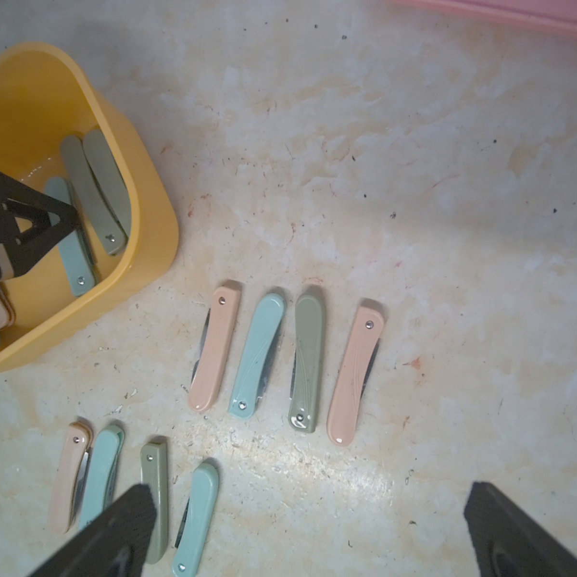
Q1. Exercise: find the lateral displacement from the fingertips to the knife located at (x=260, y=345). (in centimeters)
A1. Left: 4.4 cm.

Q2. How much farther forward along the tool axis is the knife located at (x=260, y=345) than the fingertips? (in centimeters)
A2. 15.0 cm.

